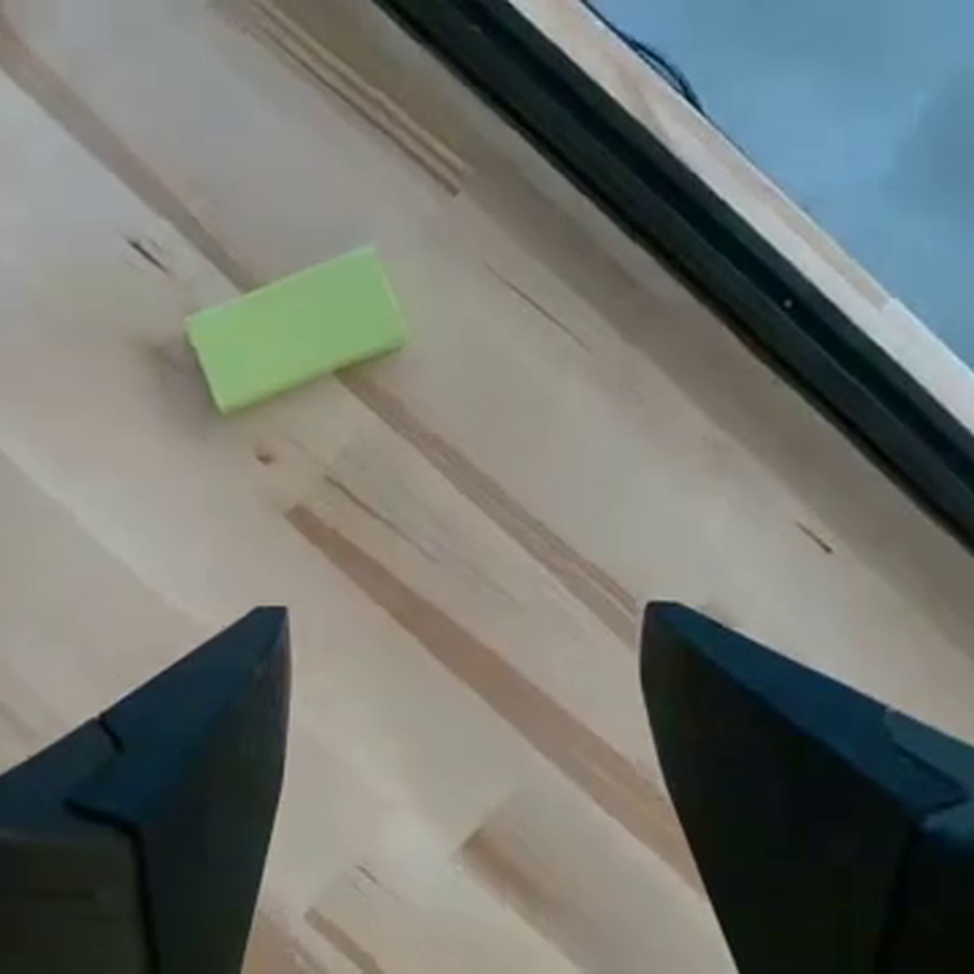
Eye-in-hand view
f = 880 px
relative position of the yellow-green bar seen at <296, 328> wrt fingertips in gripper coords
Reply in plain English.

It needs 1.6 inches left, 0.3 inches up and 6.6 inches forward.

